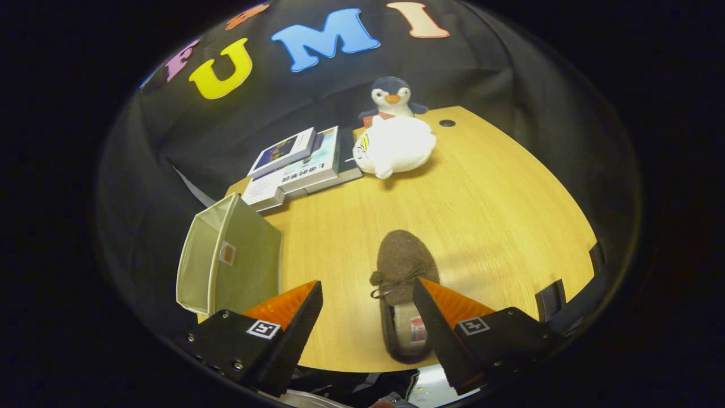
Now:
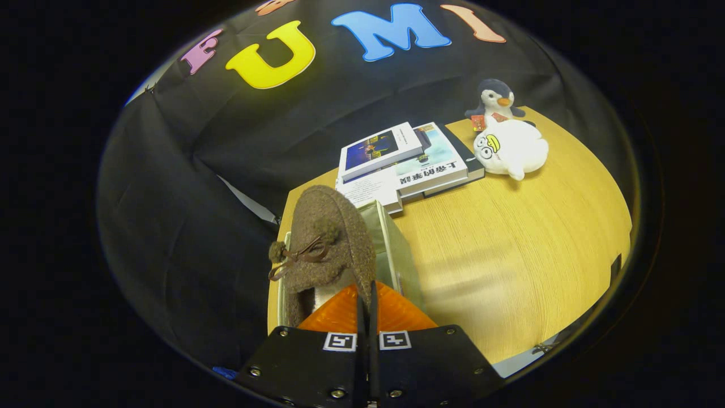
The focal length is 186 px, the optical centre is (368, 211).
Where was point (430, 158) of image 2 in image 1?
[311, 159]
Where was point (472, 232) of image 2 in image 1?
[329, 227]
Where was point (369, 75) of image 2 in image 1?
[294, 84]
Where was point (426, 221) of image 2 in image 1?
[301, 216]
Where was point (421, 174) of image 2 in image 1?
[297, 174]
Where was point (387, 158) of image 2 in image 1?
[280, 160]
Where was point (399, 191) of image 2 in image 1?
[280, 188]
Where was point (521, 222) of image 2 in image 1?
[382, 221]
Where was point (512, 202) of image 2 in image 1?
[379, 201]
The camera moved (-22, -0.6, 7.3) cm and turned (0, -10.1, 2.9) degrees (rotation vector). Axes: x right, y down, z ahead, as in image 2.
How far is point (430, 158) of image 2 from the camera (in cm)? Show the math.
In image 1: (311, 159)
Lens distortion: too large to triangulate
Depth by eye ≈ 40.8 cm
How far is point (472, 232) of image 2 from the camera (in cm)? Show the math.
In image 1: (329, 227)
Lens distortion: too large to triangulate
Depth by eye ≈ 33.0 cm
